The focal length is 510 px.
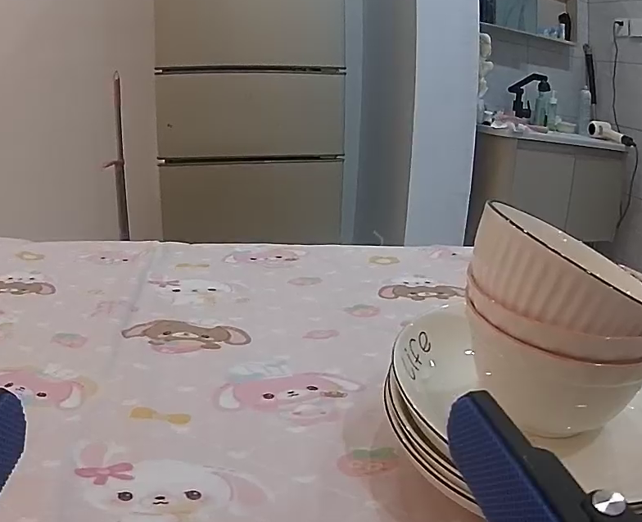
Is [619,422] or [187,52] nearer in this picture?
[619,422]

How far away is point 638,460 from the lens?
0.21 metres

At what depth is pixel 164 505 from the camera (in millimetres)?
210

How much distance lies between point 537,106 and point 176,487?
2.20 meters

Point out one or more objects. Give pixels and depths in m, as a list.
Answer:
- tall beige refrigerator (247, 27): 1.210 m
- wooden stick (116, 159): 1.489 m
- pink tablecloth (201, 356): 0.348 m

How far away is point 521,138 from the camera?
1.60 metres

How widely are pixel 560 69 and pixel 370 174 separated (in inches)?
44.46

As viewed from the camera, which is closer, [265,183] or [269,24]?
[269,24]

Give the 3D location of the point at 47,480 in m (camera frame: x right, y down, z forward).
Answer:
(-0.132, 0.113, 0.208)

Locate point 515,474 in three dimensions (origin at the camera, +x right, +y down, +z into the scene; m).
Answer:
(0.037, 0.038, 0.082)

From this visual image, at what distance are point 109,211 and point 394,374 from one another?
1.65 metres

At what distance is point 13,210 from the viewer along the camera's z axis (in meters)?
1.60

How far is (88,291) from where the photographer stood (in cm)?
43.5

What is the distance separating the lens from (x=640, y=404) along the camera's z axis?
0.26 meters

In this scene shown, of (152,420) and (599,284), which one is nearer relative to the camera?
(599,284)

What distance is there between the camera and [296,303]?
44.9 cm

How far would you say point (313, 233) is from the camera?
1.45 meters

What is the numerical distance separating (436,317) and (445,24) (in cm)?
138.3
